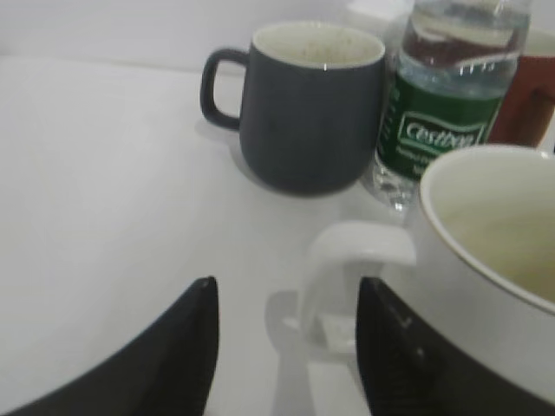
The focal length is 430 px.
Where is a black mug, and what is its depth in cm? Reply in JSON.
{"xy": [307, 125], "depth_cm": 23.5}
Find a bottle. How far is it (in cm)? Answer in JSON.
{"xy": [463, 45], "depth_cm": 20.4}
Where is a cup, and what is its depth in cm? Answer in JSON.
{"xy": [469, 263], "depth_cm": 11.0}
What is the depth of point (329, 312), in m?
0.20
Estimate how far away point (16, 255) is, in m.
0.21
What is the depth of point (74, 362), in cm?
17.1
